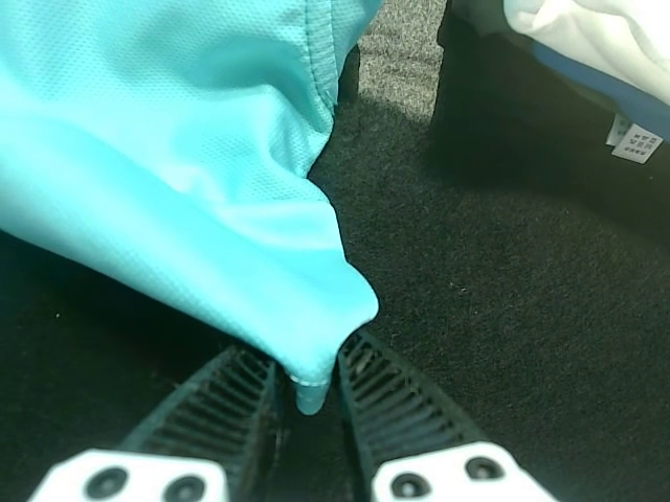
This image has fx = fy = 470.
The spot at (x=642, y=256) lies at roughly 0.217m from the camera.
The distance from the camera to the spot at (x=642, y=445) comes out to 0.221m.
The scene depth at the spot at (x=401, y=429) is 0.090m.
The range from the camera to the spot at (x=52, y=75) is 0.147m.
Of the spot at (x=467, y=336) and the spot at (x=186, y=240), the one nearer the lens is the spot at (x=186, y=240).
The spot at (x=642, y=445) lies at a distance from the spot at (x=401, y=429) of about 0.195m.
